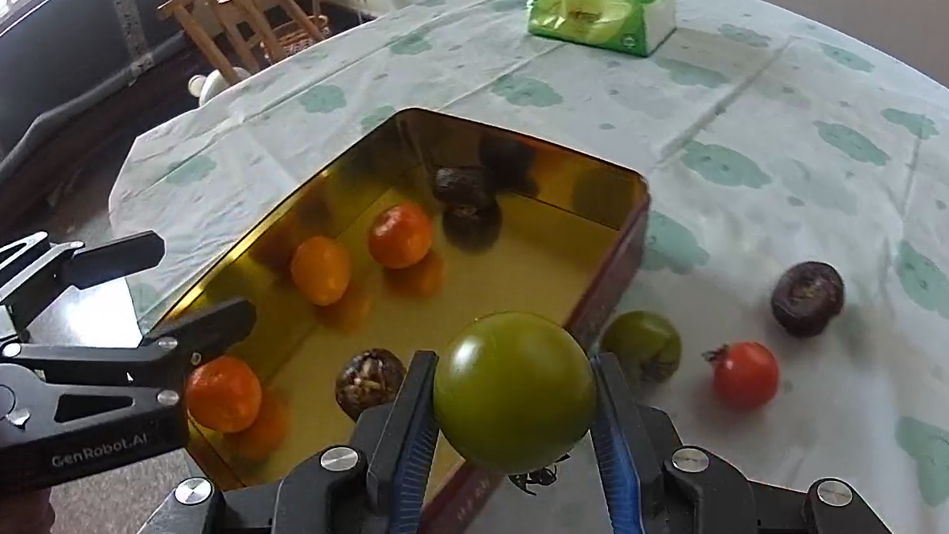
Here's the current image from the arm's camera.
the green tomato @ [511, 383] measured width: 3.6 cm.
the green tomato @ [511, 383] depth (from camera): 9.8 cm.
